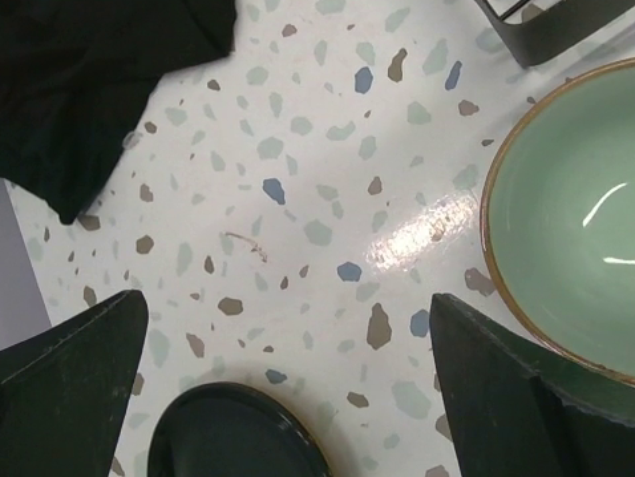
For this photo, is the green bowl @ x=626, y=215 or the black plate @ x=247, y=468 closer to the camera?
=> the green bowl
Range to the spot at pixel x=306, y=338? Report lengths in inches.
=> 12.8 inches
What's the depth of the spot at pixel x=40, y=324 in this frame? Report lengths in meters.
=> 0.452 meters
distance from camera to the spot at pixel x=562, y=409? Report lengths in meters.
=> 0.074 meters
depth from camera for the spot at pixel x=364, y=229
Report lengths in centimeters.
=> 30.7 centimeters
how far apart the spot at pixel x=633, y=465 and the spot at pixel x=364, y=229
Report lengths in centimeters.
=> 25.1 centimeters
